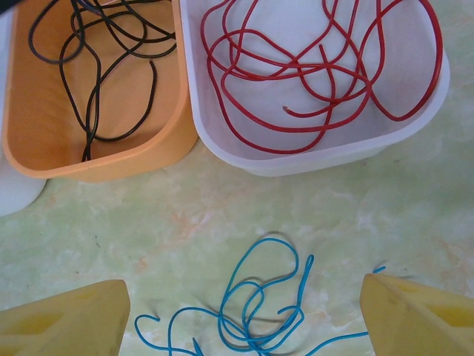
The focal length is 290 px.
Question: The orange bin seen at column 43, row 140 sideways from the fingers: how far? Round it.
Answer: 18 cm left

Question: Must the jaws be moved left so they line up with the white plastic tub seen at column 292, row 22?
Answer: no

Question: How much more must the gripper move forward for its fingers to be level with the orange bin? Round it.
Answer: 18 cm

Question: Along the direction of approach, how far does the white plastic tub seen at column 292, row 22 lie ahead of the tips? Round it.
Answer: 24 cm

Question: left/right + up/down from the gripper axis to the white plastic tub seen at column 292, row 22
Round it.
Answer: 5 cm right / 9 cm up

